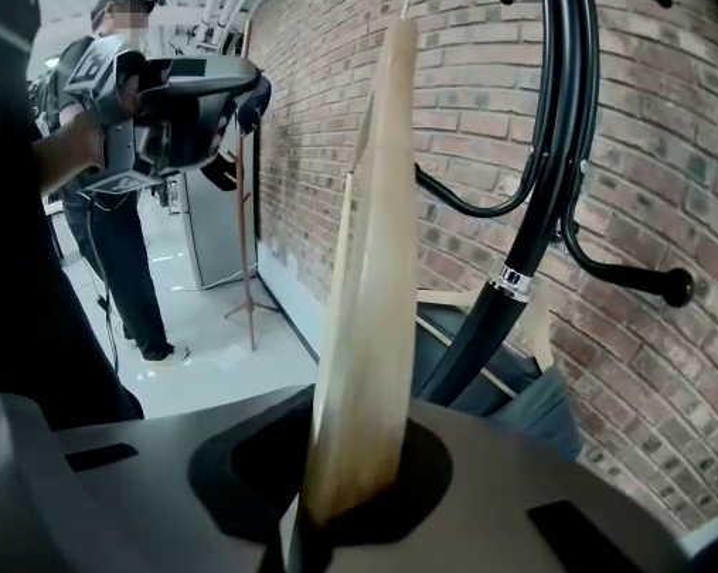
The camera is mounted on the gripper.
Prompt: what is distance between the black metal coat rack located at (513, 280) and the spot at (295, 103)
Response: 124.4cm

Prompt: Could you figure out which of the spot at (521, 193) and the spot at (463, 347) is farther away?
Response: The spot at (463, 347)

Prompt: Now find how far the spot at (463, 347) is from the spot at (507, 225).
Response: 33.0cm

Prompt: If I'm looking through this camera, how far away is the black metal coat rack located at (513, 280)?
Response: 19.0cm

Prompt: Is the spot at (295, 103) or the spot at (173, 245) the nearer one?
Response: The spot at (295, 103)

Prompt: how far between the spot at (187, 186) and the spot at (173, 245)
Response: 142.1cm

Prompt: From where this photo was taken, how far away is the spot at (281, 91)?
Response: 92.9cm

